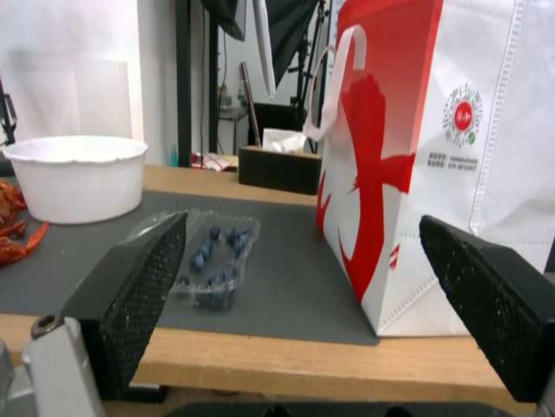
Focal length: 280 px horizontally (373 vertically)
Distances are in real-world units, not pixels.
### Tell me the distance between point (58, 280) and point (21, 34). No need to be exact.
About 78 centimeters, straight-line.

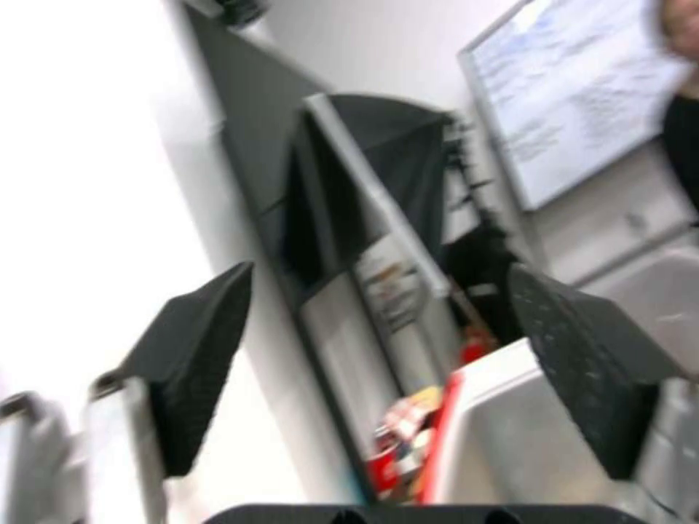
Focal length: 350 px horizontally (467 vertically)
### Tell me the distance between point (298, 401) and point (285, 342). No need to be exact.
About 13 centimeters, straight-line.

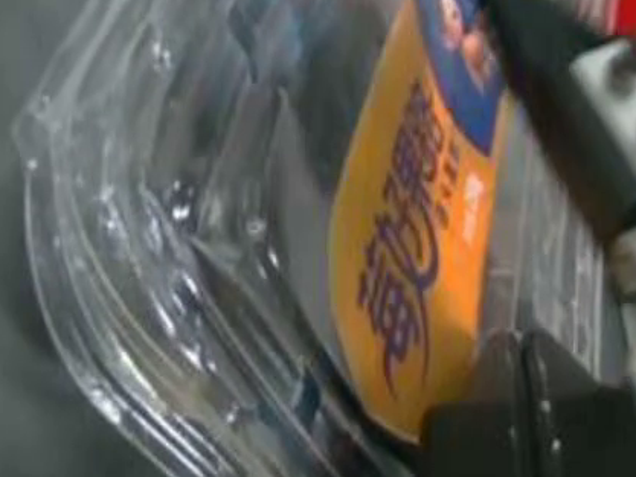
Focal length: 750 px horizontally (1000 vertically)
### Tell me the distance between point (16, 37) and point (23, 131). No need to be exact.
About 1 centimeter, straight-line.

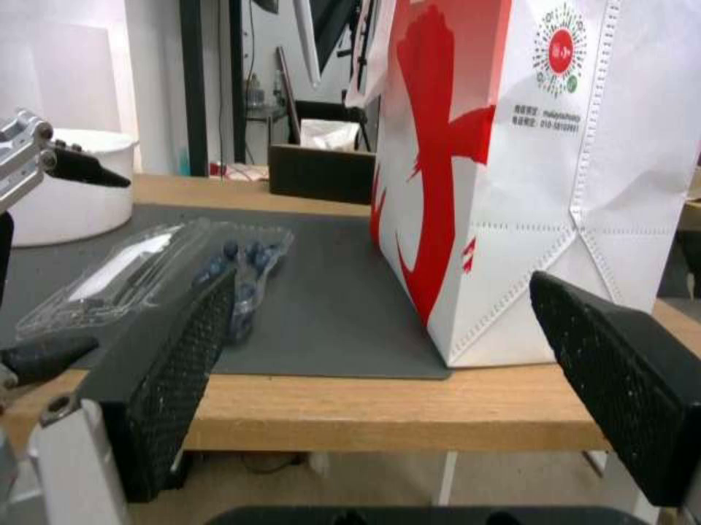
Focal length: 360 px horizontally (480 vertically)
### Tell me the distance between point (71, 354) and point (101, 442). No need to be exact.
About 26 centimeters, straight-line.

